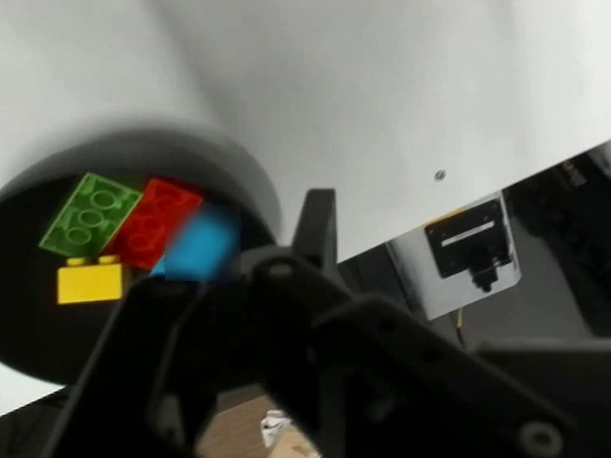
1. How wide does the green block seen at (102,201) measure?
3.0 centimetres
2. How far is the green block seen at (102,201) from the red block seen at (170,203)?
3.5 centimetres
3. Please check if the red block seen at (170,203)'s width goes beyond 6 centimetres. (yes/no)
No
